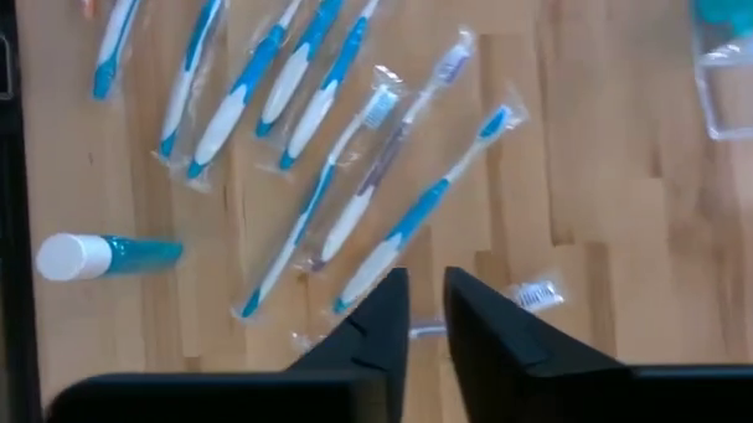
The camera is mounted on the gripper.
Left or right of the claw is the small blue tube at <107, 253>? left
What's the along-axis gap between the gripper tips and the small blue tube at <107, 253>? about 9 centimeters
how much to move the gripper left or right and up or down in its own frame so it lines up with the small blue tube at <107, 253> left by 16 centimeters; down by 3 centimeters
